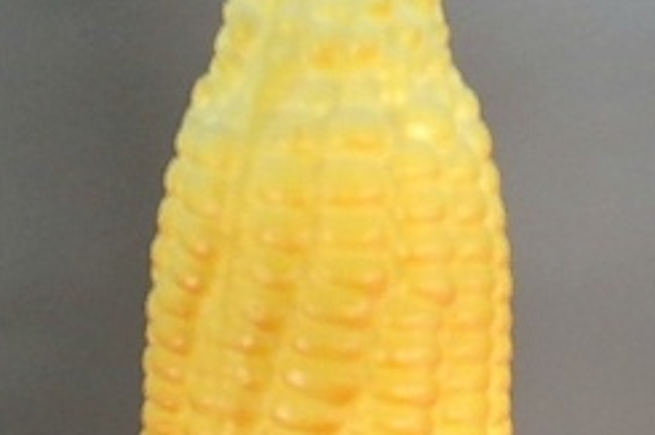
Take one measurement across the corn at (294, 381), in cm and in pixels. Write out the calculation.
True size ≈ 4.4 cm
Edge pixels: (145, 381), (509, 381)
Apparent size = 509 - 145 = 364 px
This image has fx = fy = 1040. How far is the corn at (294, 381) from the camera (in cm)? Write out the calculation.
Depth = focal length × true size / apparent size = 1040 × 4.4 / 364 = 12.6 cm
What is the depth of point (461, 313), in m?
0.118
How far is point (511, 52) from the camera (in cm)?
24.6
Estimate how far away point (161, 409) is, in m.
0.125
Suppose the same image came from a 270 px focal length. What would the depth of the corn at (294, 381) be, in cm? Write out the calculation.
Depth = focal length × true size / apparent size = 270 × 4.4 / 364 = 3.3 cm
